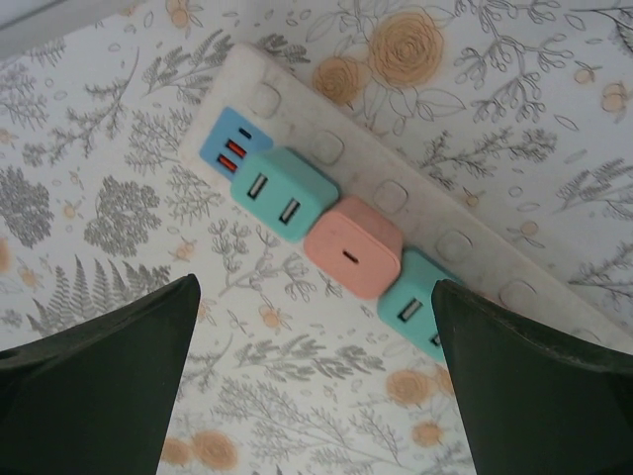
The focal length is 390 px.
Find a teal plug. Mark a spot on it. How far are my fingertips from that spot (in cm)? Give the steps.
Where the fingertips would meet: pixel (313, 286), depth ≈ 14.9 cm
Teal plug: pixel (278, 187), depth ≈ 16.8 cm
Ahead = object depth - fingertip depth = 16.8 - 14.9 = 1.9 cm
Right of the fingertips ≈ -1.6 cm
Down from the fingertips ≈ -4.0 cm
Distance = sqrt(ahead^2 + right^2 + down^2) = sqrt(1.9^2 + (-1.6)^2 + (-4.0)^2) = 4.7 cm
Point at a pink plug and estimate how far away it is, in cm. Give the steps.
Position in the image: (352, 242)
Opposite edges: (321, 217), (396, 277)
Size in the image = sqrt((396 - 321)^2 + (277 - 217)^2) = 96 px
Real size ≈ 4.1 cm
Distance from the camera = focal length * real size / size in the image = 390 * 4.1 / 96 = 16.7 cm
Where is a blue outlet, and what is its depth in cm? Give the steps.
Position in the image: (233, 138)
Opposite edges: (215, 169), (251, 123)
Size in the image = sqrt((251 - 215)^2 + (169 - 123)^2) = 58 px
Real size ≈ 3.4 cm
Distance from the camera = focal length * real size / size in the image = 390 * 3.4 / 58 = 22.9 cm
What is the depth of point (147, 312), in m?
0.107
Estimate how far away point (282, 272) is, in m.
0.264
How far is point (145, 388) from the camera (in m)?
0.106
